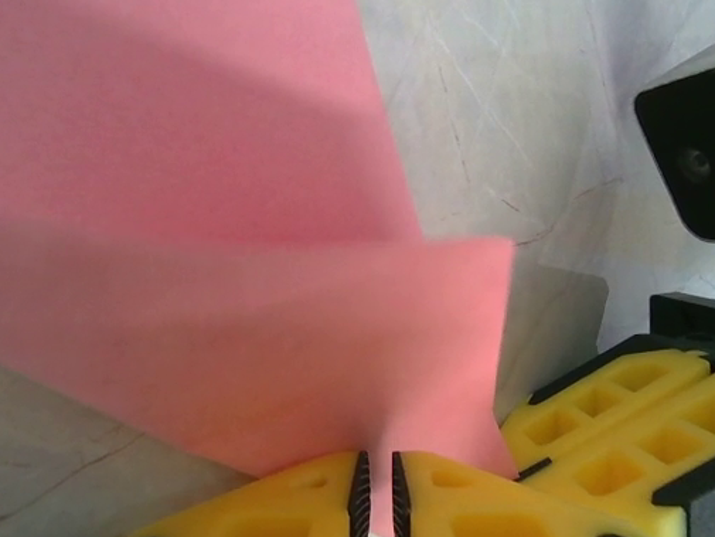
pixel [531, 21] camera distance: 11.0 cm
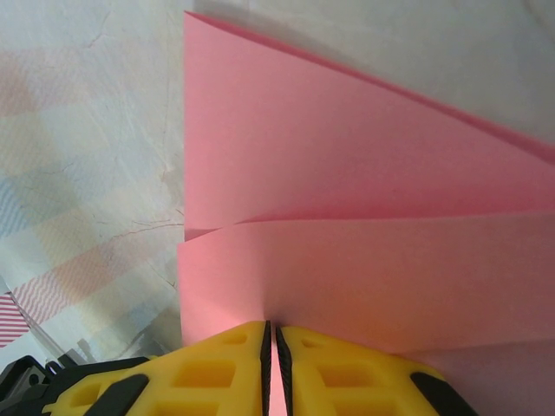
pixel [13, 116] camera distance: 15.1 cm
